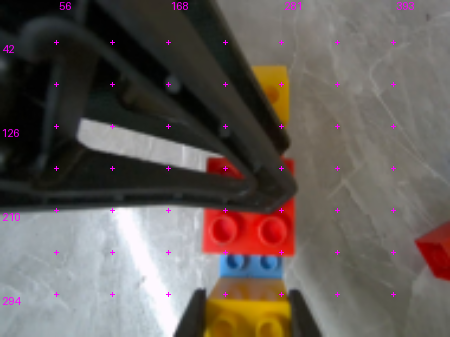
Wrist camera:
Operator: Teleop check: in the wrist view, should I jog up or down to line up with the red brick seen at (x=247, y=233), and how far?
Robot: Looks like 3.5 cm up.
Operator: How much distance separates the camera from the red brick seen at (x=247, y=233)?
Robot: 8.0 cm or so.
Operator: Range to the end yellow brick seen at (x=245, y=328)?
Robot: It's 7.7 cm away.
